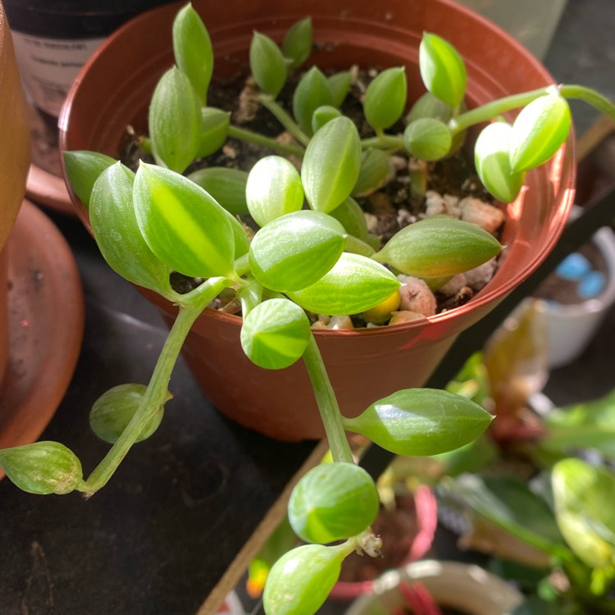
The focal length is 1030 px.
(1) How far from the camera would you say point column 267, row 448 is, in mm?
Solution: 262 millimeters
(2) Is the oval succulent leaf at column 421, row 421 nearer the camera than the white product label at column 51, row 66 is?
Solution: yep
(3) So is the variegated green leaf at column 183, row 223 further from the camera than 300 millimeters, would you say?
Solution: nope
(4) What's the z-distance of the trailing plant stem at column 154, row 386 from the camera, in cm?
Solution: 19.1 centimeters
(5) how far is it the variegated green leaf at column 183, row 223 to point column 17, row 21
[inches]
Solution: 4.4 inches
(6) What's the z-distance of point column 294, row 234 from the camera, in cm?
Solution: 17.9 centimeters
